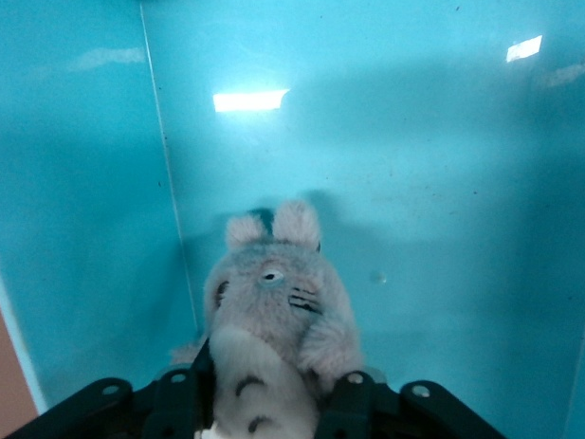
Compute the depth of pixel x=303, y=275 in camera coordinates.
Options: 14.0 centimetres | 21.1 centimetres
14.0 centimetres
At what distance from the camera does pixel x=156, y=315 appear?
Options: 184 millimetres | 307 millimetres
184 millimetres
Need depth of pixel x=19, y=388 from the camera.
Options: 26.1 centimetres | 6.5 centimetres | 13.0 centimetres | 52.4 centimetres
26.1 centimetres
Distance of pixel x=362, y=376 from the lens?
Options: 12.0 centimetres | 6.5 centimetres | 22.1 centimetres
12.0 centimetres
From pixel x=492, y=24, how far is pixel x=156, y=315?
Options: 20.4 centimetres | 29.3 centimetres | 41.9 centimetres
20.4 centimetres
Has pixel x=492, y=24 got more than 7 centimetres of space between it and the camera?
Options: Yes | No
Yes
